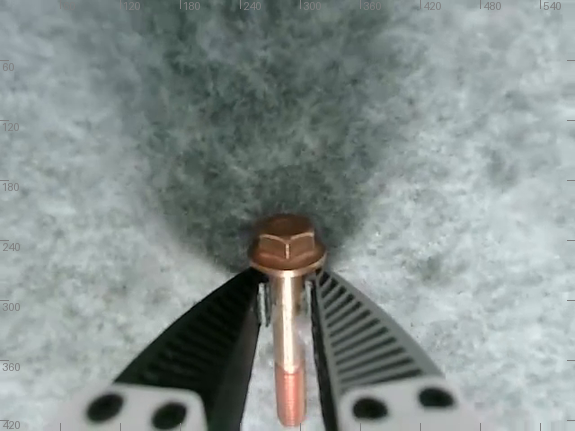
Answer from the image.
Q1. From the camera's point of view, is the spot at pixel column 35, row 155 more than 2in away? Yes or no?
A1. yes

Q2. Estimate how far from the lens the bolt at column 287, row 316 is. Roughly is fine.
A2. About 5in from the camera.

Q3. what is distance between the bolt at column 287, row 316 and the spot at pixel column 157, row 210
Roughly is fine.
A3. roughly 2in

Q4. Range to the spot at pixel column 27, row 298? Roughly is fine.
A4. Approximately 5in.

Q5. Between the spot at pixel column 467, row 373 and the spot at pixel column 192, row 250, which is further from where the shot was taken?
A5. That's the spot at pixel column 467, row 373.

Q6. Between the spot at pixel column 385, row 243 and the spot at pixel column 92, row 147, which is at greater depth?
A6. That's the spot at pixel column 385, row 243.

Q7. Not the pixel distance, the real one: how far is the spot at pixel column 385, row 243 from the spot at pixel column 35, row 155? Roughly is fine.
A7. Around 4in, point to point.

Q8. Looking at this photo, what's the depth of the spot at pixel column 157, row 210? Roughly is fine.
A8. I'd say 5in.

